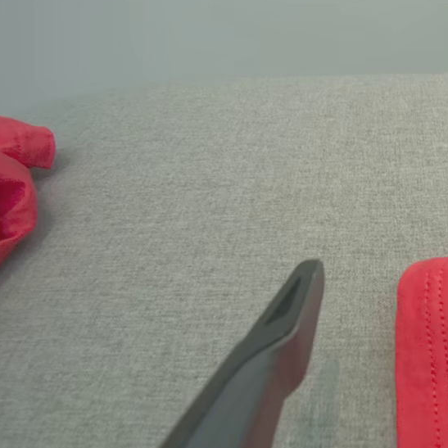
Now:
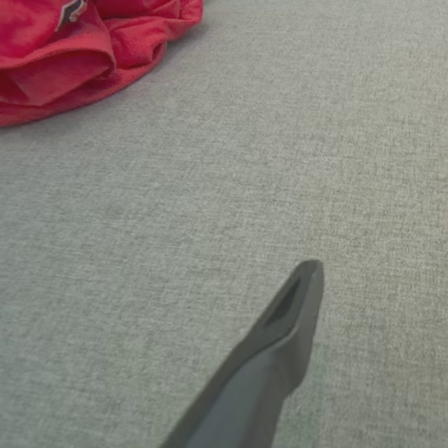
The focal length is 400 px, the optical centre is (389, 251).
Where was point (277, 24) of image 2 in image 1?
[146, 206]
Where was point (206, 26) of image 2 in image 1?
[51, 221]
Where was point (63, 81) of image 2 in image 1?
out of view
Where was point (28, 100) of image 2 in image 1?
out of view
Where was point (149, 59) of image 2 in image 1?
out of view
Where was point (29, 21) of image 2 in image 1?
out of view
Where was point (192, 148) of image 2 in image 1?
out of view
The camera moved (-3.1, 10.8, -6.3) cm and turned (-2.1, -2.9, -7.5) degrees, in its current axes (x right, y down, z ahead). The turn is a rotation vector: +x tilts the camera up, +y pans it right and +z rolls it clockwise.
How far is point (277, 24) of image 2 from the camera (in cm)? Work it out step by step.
Same point in image 1: (146, 206)
Lens distortion: small
Corrected for the turn = (146, 206) rotated by (2.1, 2.9, 7.5) degrees = (180, 163)
Parallax in y = 163 − 24 = 139 px
Pixels from centre = 163 − 251 = -88 px
Depth = (focal length × move down − pixels from centre × move ahead) / parallax = (400 × 10.8 − (-88) × (-6.3)) / 139 = (4320 − 554.4) / 139 = 3765.6 / 139 = 27.1 cm
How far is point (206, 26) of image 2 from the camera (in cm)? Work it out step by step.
Same point in image 1: (51, 221)
Lens distortion: too large to triangulate
Depth ≈ 26.3 cm
